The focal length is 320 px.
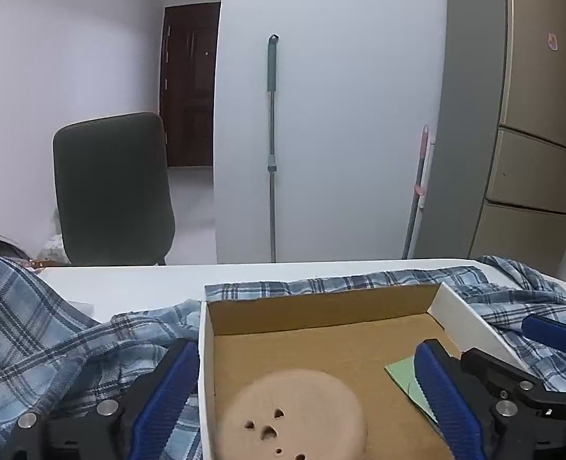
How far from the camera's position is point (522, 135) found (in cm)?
76.1

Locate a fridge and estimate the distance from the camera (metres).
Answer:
(540, 114), 0.722 metres

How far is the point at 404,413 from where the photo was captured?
0.197 metres

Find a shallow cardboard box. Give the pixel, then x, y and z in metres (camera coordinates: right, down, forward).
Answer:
(225, 336), at (-0.052, 0.094, 0.269)

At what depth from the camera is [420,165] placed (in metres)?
1.003

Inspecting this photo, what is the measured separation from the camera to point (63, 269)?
36.7 cm

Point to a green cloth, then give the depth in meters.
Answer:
[403,373], 0.233 meters

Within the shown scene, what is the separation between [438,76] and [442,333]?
127.1 cm

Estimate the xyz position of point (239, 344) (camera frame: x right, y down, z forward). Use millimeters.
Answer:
(-39, 99, 263)

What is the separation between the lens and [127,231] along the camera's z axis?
0.942 m

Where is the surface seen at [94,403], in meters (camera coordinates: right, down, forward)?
(-0.131, 0.112, 0.162)

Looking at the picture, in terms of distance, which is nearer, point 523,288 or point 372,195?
point 523,288

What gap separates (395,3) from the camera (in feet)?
3.361

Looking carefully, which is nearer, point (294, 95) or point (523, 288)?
point (523, 288)

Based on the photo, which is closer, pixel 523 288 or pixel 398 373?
pixel 398 373

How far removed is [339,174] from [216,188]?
0.530m

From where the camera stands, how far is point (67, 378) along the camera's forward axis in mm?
151

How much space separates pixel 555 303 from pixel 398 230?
1.200 m

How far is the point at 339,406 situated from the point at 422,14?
1469mm

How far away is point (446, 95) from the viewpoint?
1121 millimetres

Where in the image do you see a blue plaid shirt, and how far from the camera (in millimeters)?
(50, 352), 165 millimeters

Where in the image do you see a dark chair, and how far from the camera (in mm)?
[112, 187], 840 mm
